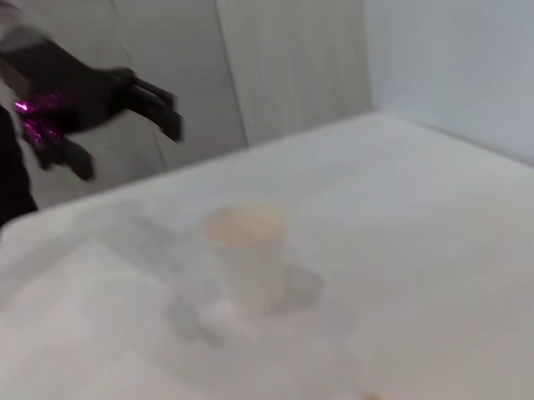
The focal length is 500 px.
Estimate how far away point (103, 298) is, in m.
0.480
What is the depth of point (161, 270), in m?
0.507
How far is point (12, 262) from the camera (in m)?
0.571
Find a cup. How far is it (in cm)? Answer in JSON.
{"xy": [256, 271], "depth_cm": 39.6}
